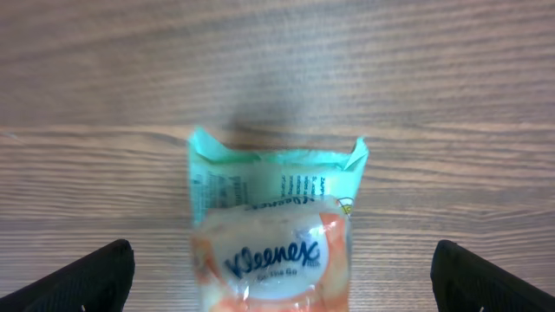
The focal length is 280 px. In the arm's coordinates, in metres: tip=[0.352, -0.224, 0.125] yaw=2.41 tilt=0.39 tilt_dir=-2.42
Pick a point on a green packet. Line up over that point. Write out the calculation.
Green packet: pixel (238, 178)
Where the gripper would land: (275, 256)
Gap right in the picture ≈ -0.015 m
Gap up in the picture ≈ 0.024 m
Picture right, in the arm's axes = (cos(yaw), sin(yaw)) = (cos(2.41), sin(2.41)) = (-0.744, 0.668)
Picture up, in the arm's axes = (-sin(yaw), cos(yaw)) = (-0.668, -0.744)
Move = gap right × picture right + gap up × picture up = -0.015 × (-0.744, 0.668) + 0.024 × (-0.668, -0.744) = (-0.005, -0.028) m
New position = tip + move = (0.352, -0.224) + (-0.005, -0.028) = (0.347, -0.252) m
Length of the move = √((-0.005)² + (-0.028)²) = 0.028 m
Already lined up (within 0.02 m)? 0.028 ≥ 0.02, so no
